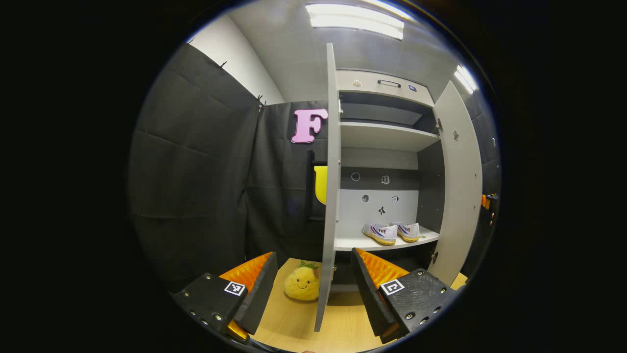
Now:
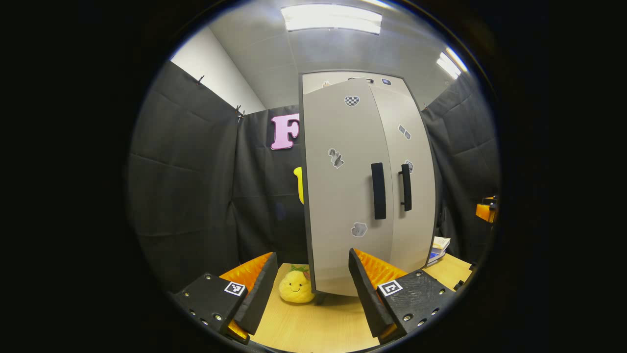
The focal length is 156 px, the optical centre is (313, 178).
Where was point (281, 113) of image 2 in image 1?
[304, 107]
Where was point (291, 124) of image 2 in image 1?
[314, 119]
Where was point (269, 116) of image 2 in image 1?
[292, 109]
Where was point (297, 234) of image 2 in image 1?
[308, 229]
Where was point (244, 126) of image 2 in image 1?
[264, 116]
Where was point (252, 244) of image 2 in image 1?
[261, 235]
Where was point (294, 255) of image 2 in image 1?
[302, 251]
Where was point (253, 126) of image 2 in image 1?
[274, 117]
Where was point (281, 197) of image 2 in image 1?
[297, 191]
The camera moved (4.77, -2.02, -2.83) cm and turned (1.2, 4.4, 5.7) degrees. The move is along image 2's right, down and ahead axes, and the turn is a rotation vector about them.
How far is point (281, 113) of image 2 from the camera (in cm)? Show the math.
Match in image 1: (304, 107)
Lens distortion: too large to triangulate
Depth by eye ≈ 135.0 cm
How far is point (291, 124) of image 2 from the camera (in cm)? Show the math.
Match in image 1: (314, 119)
Lens distortion: too large to triangulate
Depth by eye ≈ 131.3 cm
